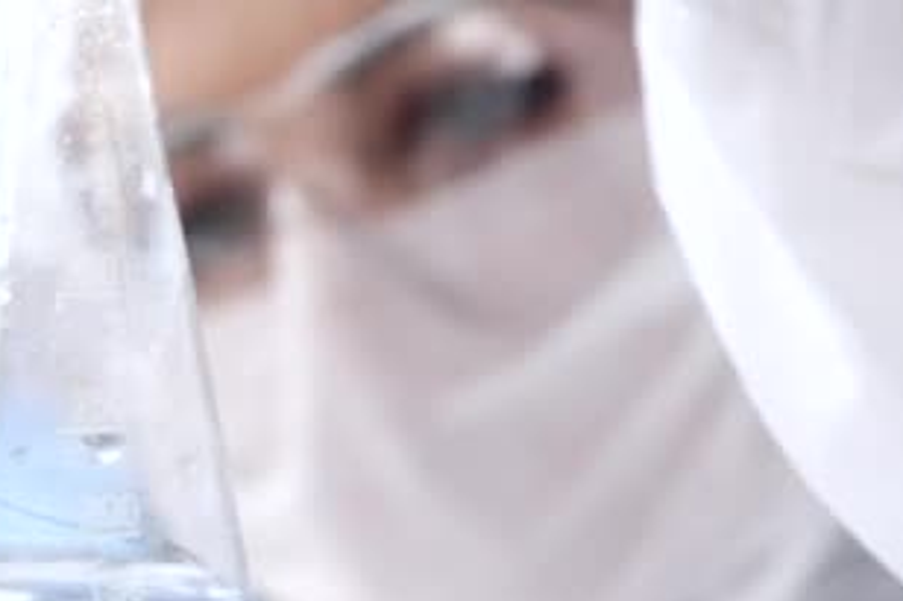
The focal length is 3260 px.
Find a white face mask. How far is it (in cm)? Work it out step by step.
Location: (494, 417)
Edges: (224, 411), (769, 441)
Apparent span = √((769 - 224)² + (441 - 411)²) = 546 px
Physical span ≈ 12.5 cm
Distance = focal length · physical span / apparent span = 3260 · 12.5 / 546 = 74.6 cm
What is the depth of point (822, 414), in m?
0.483
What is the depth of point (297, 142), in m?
0.739
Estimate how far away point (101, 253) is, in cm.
48.3
